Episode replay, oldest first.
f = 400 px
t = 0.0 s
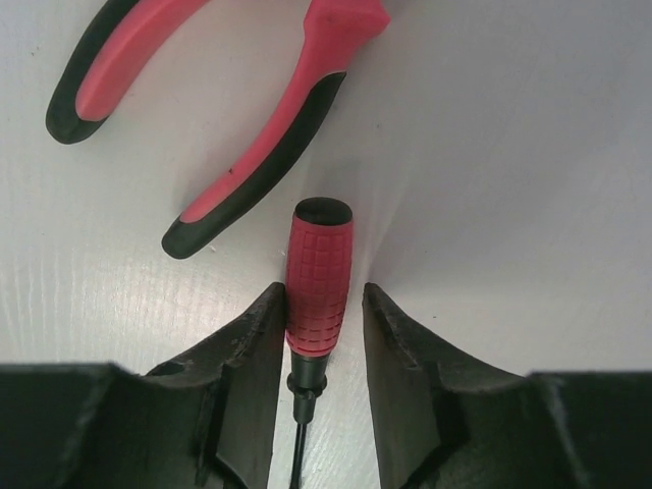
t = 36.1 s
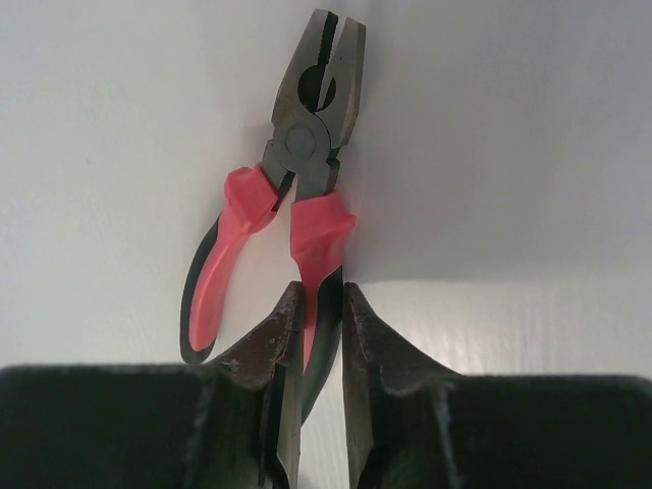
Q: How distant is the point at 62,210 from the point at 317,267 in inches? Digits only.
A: 6.0
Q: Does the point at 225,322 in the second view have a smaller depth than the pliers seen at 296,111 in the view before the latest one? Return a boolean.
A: false
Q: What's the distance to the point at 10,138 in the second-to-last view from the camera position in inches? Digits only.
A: 5.4
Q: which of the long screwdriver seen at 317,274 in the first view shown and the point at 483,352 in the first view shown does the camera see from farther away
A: point at 483,352 in the first view shown
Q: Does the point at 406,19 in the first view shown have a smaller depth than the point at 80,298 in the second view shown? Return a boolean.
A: true
